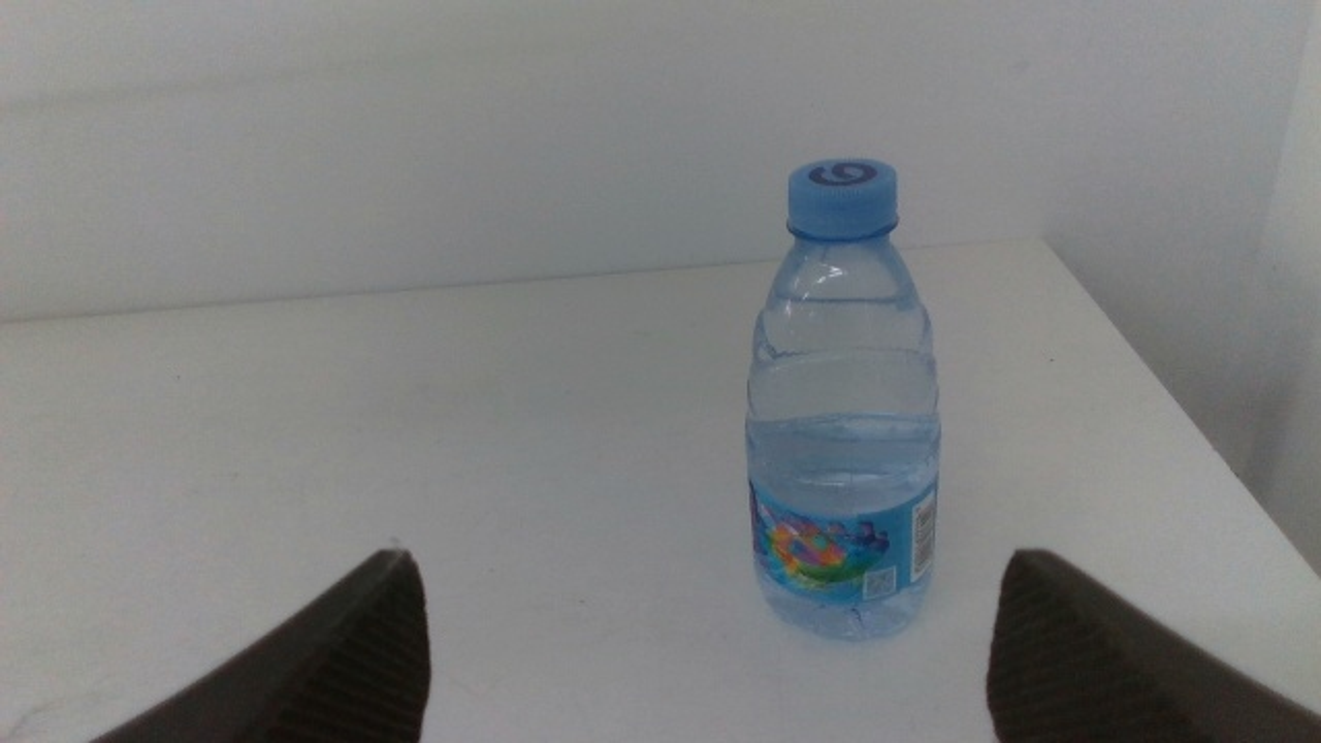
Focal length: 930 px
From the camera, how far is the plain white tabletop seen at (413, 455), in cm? 46.5 centimeters
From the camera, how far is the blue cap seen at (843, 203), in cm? 25.1 centimeters
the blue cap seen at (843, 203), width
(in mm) 29 millimeters
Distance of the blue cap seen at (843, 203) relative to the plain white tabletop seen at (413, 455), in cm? 28.7 centimeters
